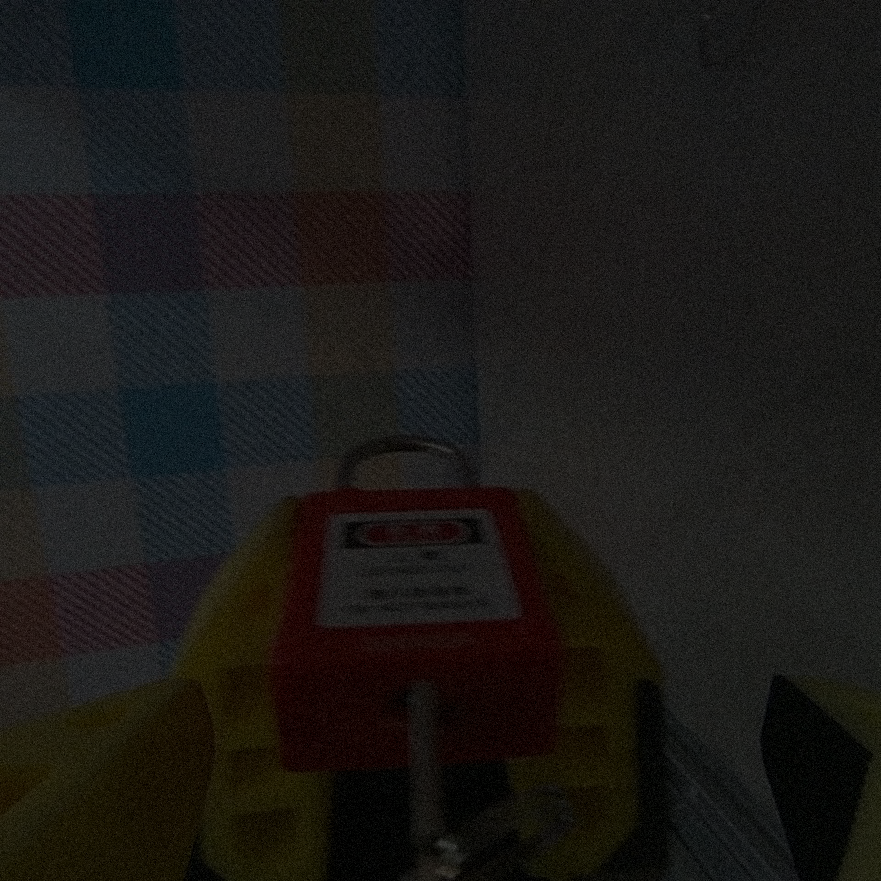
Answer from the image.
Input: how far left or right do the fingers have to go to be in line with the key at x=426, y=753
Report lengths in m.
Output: Should be 0.008 m left.
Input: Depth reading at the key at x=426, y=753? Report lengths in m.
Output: 0.091 m or so.
